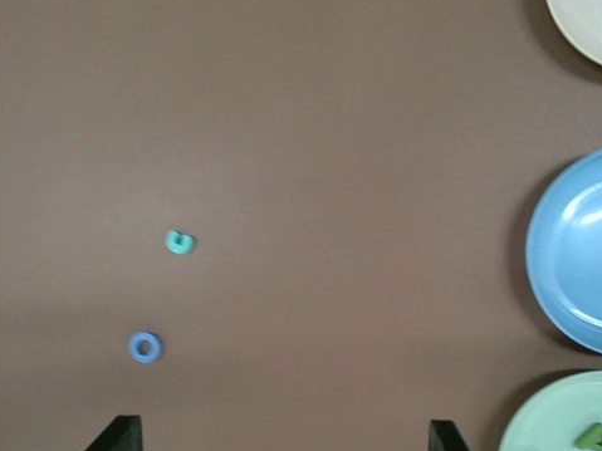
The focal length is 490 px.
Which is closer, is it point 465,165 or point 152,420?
point 465,165

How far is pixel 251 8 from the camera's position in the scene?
51.2 centimetres

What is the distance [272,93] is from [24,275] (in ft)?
1.108

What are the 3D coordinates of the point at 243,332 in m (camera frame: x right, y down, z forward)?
(-0.060, 0.112, 0.506)

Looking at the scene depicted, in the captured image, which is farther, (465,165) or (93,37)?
(93,37)

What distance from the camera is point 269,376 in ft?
1.643

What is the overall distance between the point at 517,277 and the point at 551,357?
86 mm

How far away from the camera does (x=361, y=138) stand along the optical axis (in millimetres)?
493

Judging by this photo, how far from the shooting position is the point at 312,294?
49.7cm

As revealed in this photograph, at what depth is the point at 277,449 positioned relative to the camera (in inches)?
19.60

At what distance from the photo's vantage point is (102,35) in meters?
0.535

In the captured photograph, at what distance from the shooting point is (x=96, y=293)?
1.742 ft

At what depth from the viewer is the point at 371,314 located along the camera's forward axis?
487 mm

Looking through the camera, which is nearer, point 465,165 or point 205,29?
point 465,165

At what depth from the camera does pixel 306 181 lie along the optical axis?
1.641 ft

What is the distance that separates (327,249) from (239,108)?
17.1 centimetres

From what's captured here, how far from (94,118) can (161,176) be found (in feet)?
0.318

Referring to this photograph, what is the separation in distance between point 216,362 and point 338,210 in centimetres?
20.5

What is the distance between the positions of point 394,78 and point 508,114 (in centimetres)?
11.7

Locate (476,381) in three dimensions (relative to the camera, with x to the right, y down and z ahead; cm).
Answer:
(17.6, 15.6, 47.1)

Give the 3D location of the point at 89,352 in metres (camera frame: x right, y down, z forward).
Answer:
(-0.231, 0.139, 0.531)
